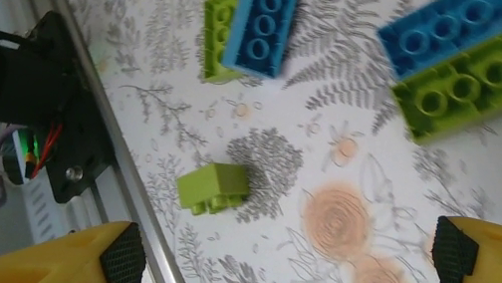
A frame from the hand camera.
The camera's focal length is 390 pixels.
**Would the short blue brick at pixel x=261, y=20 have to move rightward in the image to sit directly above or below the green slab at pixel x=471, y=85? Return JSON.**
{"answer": "yes"}

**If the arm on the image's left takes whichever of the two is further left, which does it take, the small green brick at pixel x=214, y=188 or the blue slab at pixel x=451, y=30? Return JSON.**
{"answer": "the small green brick"}

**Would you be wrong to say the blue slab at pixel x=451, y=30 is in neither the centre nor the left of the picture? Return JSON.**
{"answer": "no"}

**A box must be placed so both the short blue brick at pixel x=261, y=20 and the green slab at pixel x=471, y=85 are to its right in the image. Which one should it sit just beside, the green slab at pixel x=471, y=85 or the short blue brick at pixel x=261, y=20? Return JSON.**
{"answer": "the short blue brick"}

